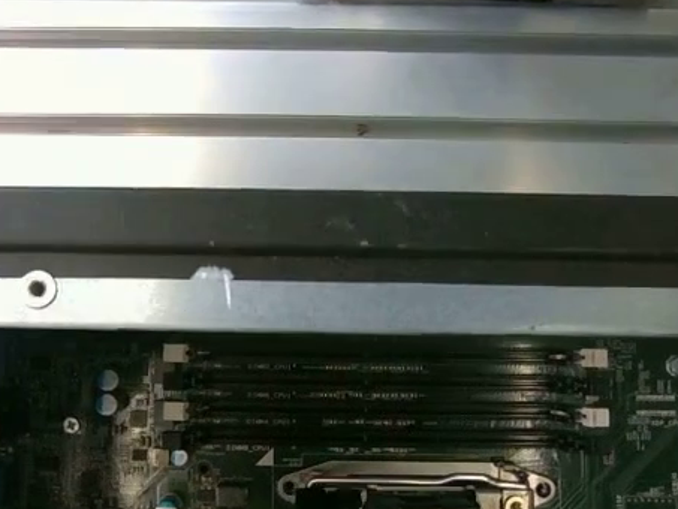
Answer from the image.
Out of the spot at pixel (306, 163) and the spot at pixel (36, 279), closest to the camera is the spot at pixel (36, 279).
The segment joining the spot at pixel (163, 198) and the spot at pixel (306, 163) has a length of nineteen centimetres.
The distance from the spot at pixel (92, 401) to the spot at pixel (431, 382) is thirteen centimetres.
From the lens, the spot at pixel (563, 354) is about twenty-two centimetres away.
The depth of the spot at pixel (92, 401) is twenty-one centimetres.
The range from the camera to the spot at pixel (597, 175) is twenty-seven centimetres.
